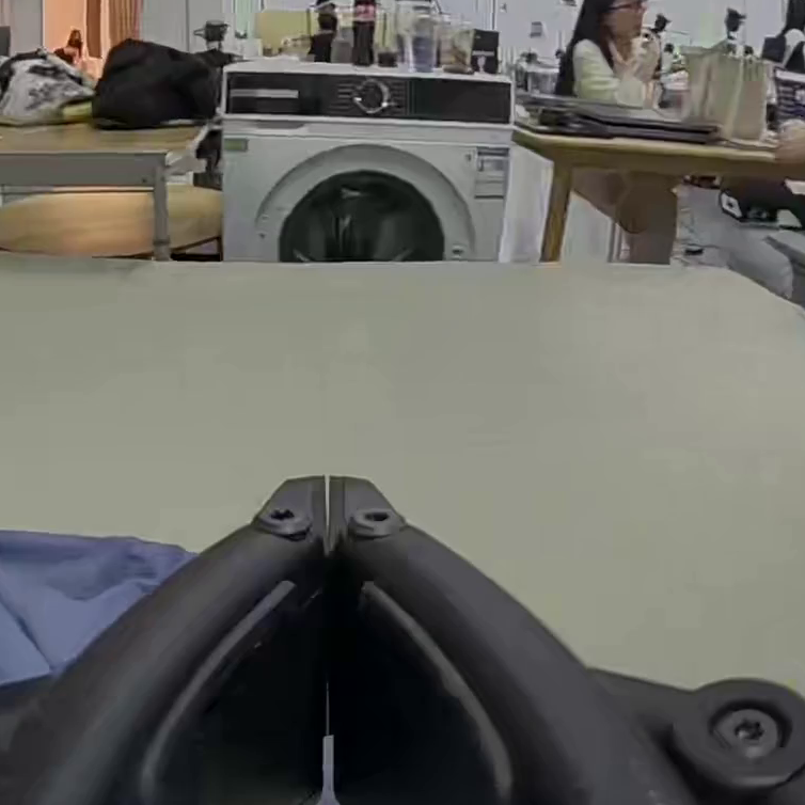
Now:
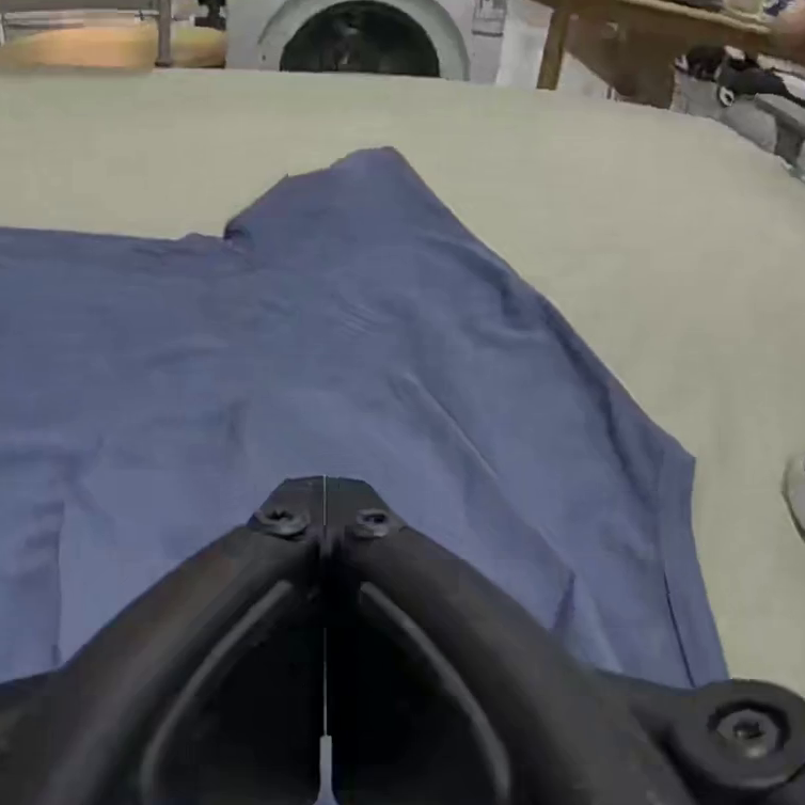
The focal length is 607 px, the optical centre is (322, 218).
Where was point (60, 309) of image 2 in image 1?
[63, 617]
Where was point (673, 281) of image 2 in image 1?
[704, 515]
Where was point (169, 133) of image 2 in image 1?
[167, 363]
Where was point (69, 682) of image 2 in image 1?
on the gripper
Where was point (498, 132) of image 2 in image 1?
[511, 332]
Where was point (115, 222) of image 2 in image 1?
[115, 497]
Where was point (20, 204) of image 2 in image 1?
[14, 468]
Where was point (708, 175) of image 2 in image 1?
[730, 350]
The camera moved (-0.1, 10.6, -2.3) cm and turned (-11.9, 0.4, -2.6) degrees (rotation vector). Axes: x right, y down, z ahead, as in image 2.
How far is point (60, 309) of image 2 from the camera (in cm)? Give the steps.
Match in image 1: (63, 617)
Lens distortion: too large to triangulate
Estimated depth ≈ 34.4 cm
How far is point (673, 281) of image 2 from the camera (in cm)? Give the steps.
Match in image 1: (704, 515)
Lens distortion: too large to triangulate
Estimated depth ≈ 42.6 cm
